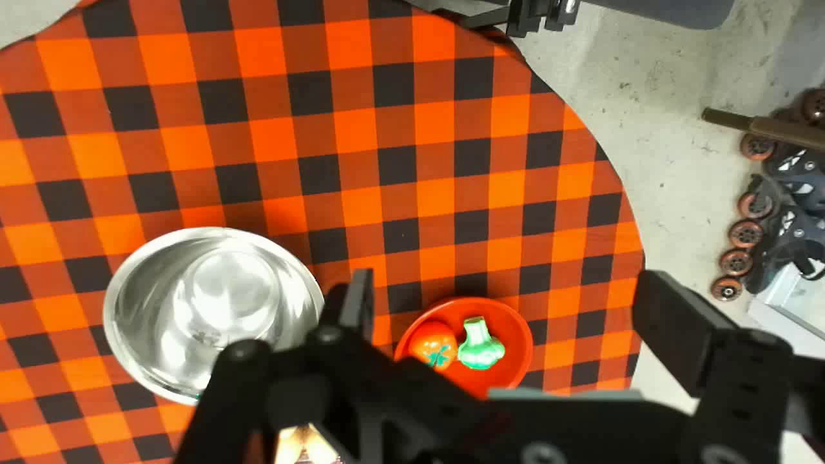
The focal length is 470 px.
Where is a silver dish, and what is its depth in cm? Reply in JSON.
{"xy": [210, 287], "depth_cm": 50.1}
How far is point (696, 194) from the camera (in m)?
1.44
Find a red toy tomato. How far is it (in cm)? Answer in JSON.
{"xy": [434, 347], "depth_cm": 54.5}
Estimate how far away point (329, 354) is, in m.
0.11
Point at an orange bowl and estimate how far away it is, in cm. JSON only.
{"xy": [508, 327], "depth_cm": 57.7}
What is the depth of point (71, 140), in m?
0.44
